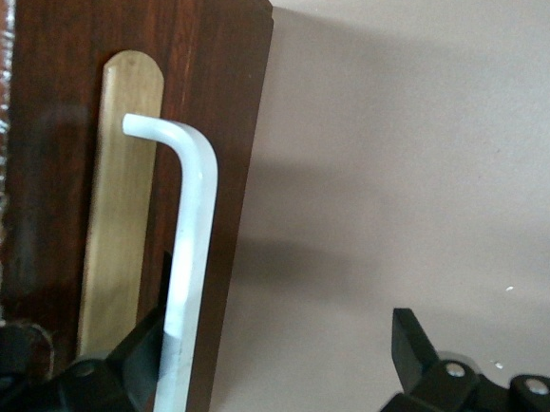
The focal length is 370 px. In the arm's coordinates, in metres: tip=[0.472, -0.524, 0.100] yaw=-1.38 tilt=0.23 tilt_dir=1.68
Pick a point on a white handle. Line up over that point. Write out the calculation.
White handle: pixel (193, 148)
Where the gripper would land: (327, 261)
Error right in the image ≈ -0.017 m
Error up in the image ≈ 0.079 m
Image right, in the arm's axes = (cos(yaw), sin(yaw)) = (cos(-1.38), sin(-1.38)) = (0.190, -0.982)
Image up, in the arm's axes = (-sin(yaw), cos(yaw)) = (0.982, 0.190)
Move = error right × image right + error up × image up = -0.017 × (0.190, -0.982) + 0.079 × (0.982, 0.190) = (0.074, 0.032) m
New position = tip + move = (0.472, -0.524) + (0.074, 0.032) = (0.546, -0.492) m
Length of the move = √(0.074² + 0.032²) = 0.081 m
Lined up already (within 0.02 m)? 0.081 ≥ 0.02, so no
